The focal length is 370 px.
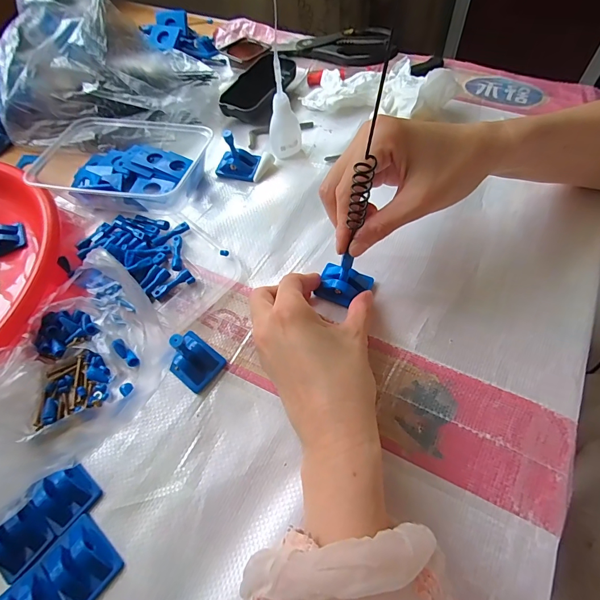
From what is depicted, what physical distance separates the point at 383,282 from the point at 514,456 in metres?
0.157

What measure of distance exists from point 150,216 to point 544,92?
47.0 cm

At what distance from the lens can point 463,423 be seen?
0.254 meters

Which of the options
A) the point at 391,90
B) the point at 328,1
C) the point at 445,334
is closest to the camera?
the point at 445,334

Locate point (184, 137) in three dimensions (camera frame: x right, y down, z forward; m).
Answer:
(-0.134, -0.189, 0.430)

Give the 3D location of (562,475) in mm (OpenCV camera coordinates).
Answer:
(169, 113, 238)

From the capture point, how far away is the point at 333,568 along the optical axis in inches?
6.23

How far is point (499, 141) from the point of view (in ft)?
0.832

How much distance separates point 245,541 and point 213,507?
3.0 cm

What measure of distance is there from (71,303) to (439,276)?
311mm

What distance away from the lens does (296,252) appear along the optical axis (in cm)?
34.4

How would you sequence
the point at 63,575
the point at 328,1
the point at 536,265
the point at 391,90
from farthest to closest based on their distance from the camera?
the point at 328,1 → the point at 391,90 → the point at 536,265 → the point at 63,575

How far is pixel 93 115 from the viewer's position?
1.346ft

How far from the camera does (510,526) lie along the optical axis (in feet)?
0.739

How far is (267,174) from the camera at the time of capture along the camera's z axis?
0.407 meters

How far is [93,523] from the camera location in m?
0.246

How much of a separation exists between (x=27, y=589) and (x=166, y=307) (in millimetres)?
201

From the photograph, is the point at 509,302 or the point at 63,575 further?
the point at 509,302

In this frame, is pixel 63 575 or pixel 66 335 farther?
pixel 66 335

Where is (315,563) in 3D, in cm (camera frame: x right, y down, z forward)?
(0.7, 11.5, 16.1)

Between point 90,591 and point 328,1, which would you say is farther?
point 328,1

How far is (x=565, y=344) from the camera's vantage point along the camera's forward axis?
281mm

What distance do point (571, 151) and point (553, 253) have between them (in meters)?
0.088
